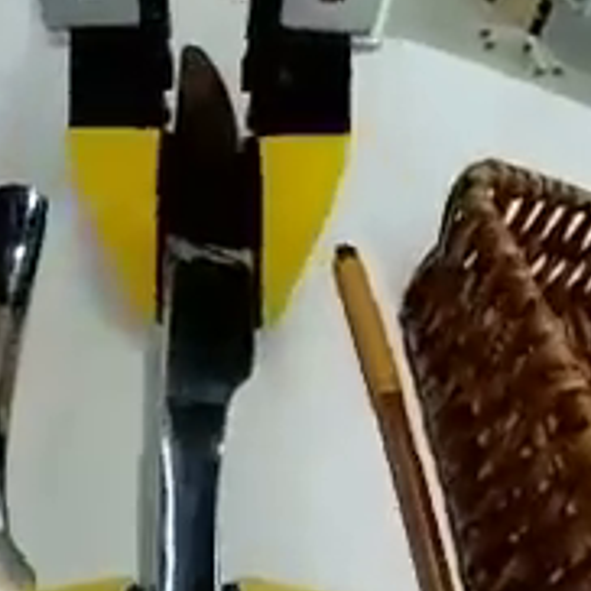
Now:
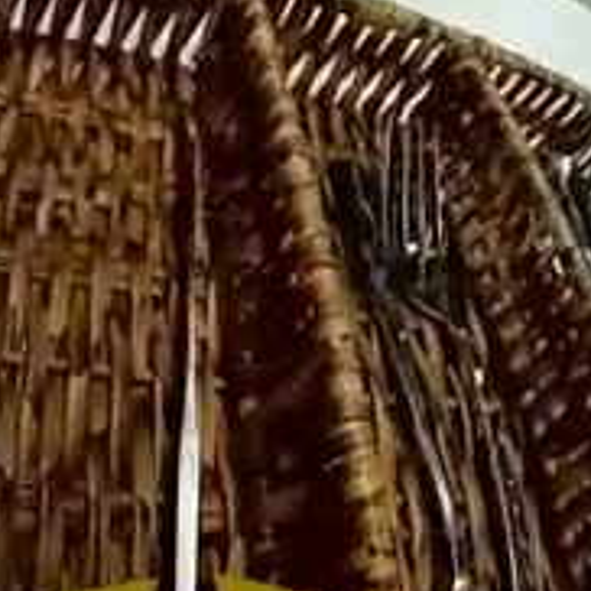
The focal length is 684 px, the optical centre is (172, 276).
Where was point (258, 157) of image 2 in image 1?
out of view
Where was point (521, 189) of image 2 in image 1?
out of view
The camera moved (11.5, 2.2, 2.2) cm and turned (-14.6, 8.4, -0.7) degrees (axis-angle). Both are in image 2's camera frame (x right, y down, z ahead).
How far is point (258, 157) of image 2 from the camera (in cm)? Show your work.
Match in image 1: out of view, so can't triangulate
Depth by eye ~ 15.2 cm
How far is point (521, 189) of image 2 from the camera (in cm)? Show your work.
Match in image 1: out of view, so can't triangulate
Depth by eye ~ 17.9 cm
